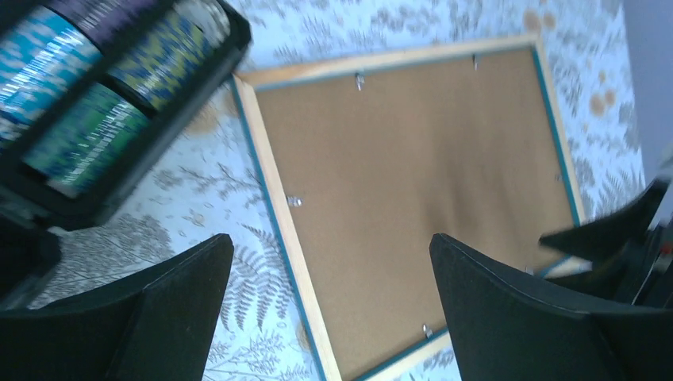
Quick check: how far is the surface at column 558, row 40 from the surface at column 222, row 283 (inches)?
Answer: About 24.2 in
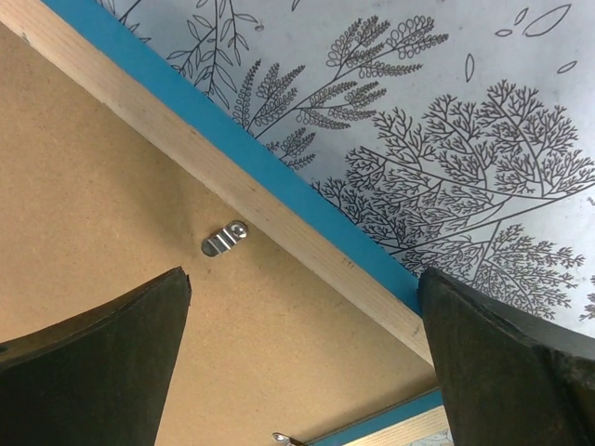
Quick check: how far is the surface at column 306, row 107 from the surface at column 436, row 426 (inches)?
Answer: About 5.9 in
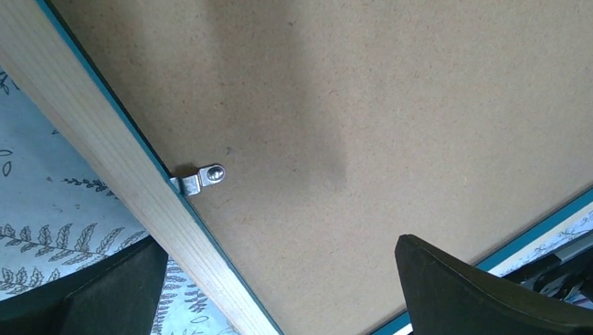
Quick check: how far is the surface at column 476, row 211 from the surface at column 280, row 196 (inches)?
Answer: About 5.9 in
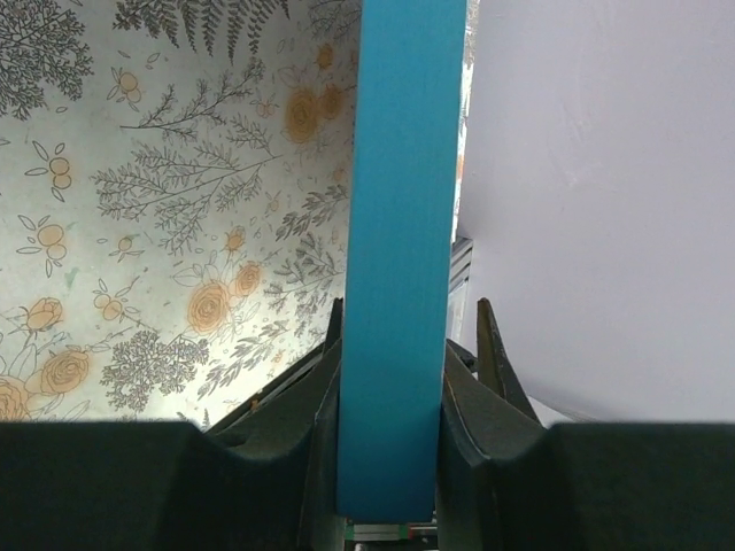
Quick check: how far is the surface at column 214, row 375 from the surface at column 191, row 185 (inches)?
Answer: About 6.1 in
